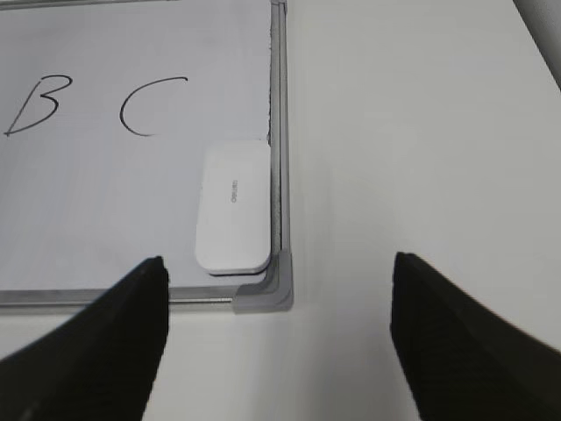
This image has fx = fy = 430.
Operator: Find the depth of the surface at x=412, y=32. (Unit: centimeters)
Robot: 52.5 cm.
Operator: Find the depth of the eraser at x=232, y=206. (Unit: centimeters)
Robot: 36.9 cm.
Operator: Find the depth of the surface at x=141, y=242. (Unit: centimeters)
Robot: 38.0 cm.
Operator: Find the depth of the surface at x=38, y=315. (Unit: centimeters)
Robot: 35.3 cm.
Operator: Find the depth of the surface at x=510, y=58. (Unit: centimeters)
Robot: 48.8 cm.
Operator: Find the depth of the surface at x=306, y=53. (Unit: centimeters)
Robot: 51.8 cm.
